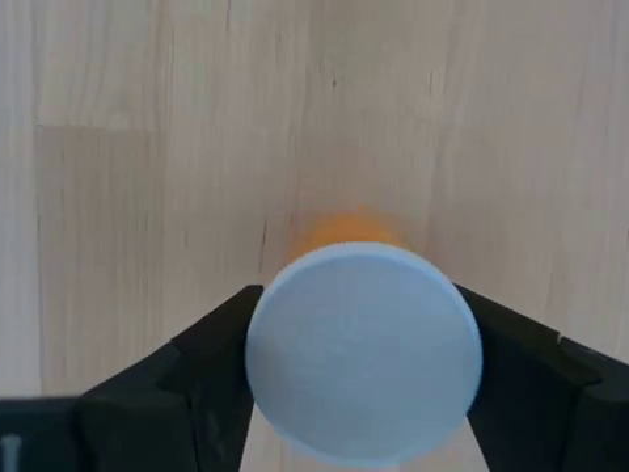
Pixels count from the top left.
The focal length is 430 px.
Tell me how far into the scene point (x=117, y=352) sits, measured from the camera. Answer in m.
~0.159 m.
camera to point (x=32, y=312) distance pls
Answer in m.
~0.157 m.
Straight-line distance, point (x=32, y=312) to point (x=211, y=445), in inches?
~5.0 in.
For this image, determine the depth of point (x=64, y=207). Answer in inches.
~5.9 in.
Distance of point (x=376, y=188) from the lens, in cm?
~14.7 cm.
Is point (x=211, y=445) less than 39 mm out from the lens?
No.
